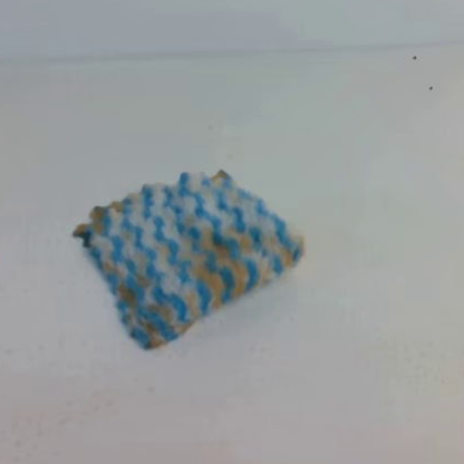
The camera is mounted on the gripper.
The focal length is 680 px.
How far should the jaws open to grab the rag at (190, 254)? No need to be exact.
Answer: About 0.09m.
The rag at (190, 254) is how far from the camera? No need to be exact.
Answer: About 0.35m.
